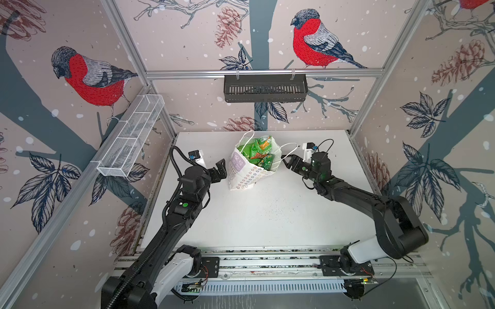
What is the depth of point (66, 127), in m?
0.578
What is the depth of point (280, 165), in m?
0.836
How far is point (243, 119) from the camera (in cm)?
119.7
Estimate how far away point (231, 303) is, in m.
0.673
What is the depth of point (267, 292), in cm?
69.4
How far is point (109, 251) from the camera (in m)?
0.732
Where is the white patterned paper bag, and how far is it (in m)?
(252, 158), 0.875 m
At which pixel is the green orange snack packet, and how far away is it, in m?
(263, 146), 0.883 m
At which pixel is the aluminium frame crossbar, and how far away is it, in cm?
(152, 74), 93.5 cm
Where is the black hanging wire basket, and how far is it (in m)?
(250, 88), 1.076 m
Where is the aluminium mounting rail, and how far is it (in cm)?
(124, 265), 77.1 cm
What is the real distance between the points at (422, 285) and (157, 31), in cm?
148.2
